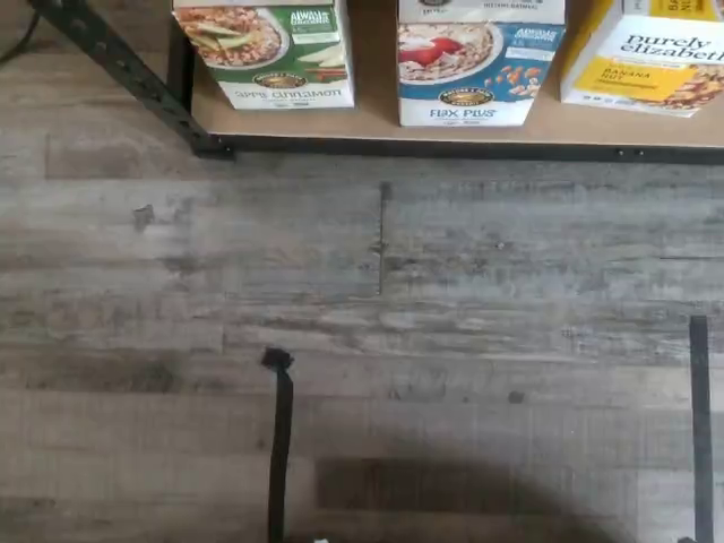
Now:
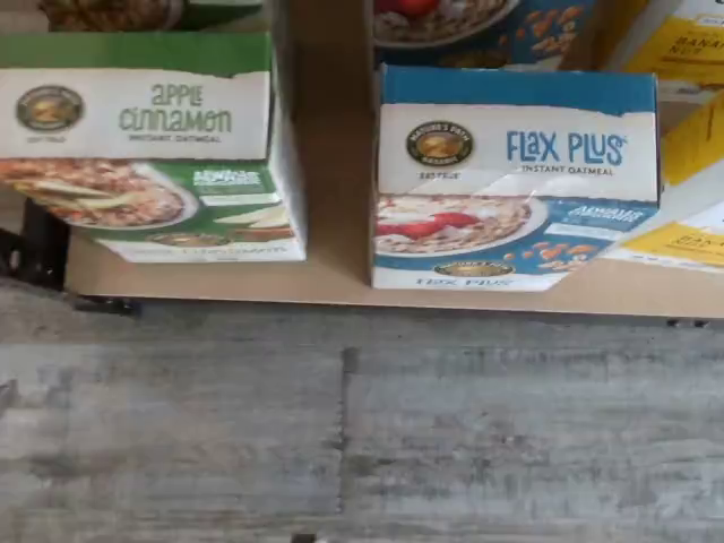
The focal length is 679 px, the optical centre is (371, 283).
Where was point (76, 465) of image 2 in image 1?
[196, 263]
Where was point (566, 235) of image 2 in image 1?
[518, 59]
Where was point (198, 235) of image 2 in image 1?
[285, 75]
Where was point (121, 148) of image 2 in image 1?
[250, 0]
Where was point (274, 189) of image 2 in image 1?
[336, 28]
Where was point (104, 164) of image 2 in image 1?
[241, 9]
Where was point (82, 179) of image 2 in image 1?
[226, 21]
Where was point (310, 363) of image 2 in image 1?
[357, 193]
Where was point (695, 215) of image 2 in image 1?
[603, 43]
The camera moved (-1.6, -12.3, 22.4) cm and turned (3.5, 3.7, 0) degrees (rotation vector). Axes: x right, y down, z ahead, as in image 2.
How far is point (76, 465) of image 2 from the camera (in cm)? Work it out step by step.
Match in image 1: (196, 263)
Lens distortion: small
Without the rotation = (196, 263) rotated by (-3.5, -3.7, 0) degrees = (148, 305)
Shift in y = 305 - 465 = -160 px
Pixels from centre = 305 - 283 = 22 px
Depth = (focal length · move down - pixels from centre · move ahead) / shift = (679 · (-12.3) - 22 · 22.4) / (-160) = (-8351.7 - 492.8) / (-160) = -8844.5 / (-160) = 55.3 cm
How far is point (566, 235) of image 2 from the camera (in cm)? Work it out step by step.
Match in image 1: (518, 59)
Lens distortion: small
Without the rotation = (518, 59) rotated by (-3.5, -3.7, 0) degrees = (470, 106)
Shift in y = 106 - 235 = -129 px
Pixels from centre = 106 - 283 = -177 px
Depth = (focal length · move down - pixels from centre · move ahead) / shift = (679 · (-12.3) - (-177) · 22.4) / (-129) = (-8351.7 - (-3964.8)) / (-129) = -4386.9 / (-129) = 34.0 cm
